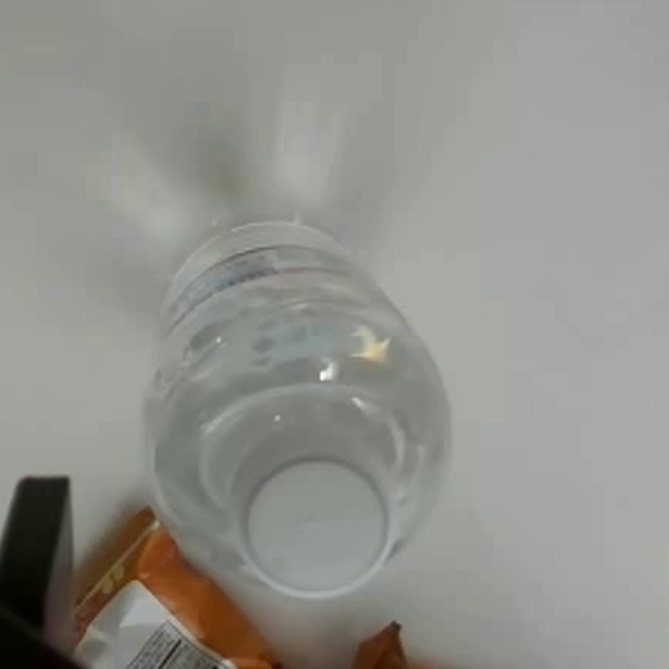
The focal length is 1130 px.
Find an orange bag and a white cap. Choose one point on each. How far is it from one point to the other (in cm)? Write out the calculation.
Orange bag: pixel (164, 629), depth ≈ 38.1 cm
White cap: pixel (315, 518), depth ≈ 18.1 cm
Gap across the image ≈ 6.5 cm
Depth gap = 38.1 − 18.1 = 20.0 cm
Straight-line distance = √(gap across the image² + depth gap²) = √(6.5² + 20.0²) = 21.0 cm
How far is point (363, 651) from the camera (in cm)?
39.5
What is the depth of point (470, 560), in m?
0.393
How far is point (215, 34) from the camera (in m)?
0.350
